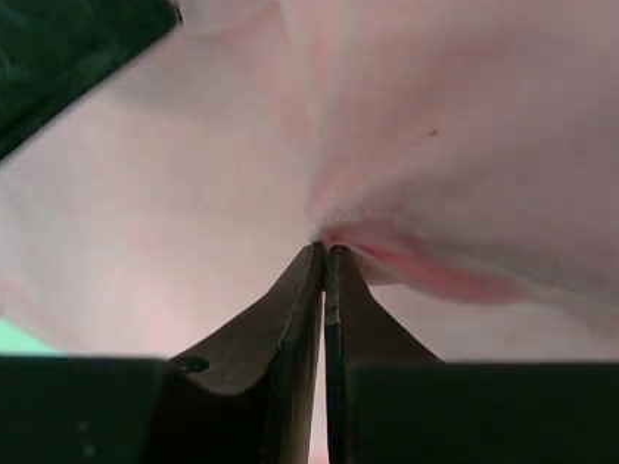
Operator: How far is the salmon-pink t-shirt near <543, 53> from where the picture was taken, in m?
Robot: 0.112
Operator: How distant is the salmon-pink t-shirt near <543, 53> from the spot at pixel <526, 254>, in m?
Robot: 0.047
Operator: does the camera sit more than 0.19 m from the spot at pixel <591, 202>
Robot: no
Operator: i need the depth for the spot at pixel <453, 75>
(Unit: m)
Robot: 0.125
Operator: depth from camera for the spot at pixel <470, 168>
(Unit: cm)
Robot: 13.1
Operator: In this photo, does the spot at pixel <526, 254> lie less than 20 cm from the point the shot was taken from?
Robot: yes
